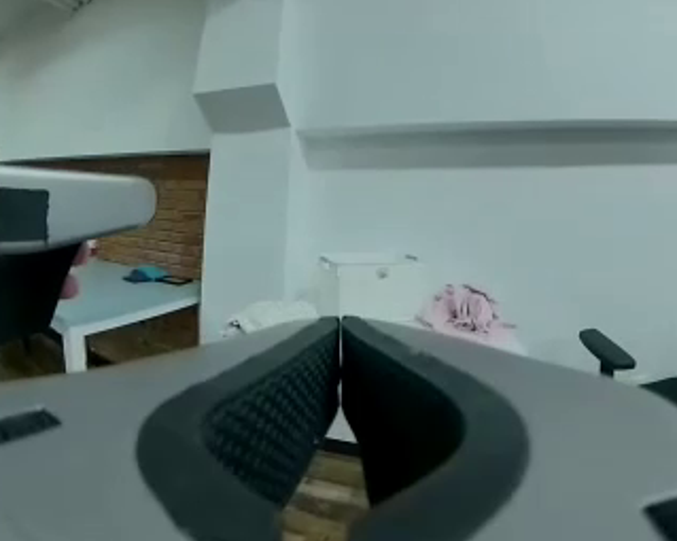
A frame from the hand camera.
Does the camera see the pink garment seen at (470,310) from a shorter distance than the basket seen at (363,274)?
no

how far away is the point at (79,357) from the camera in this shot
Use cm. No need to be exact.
I'd estimate 92cm.

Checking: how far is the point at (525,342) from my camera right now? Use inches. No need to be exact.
49in, roughly.

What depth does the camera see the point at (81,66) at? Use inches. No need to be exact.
I'd say 63in.

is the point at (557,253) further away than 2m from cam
no

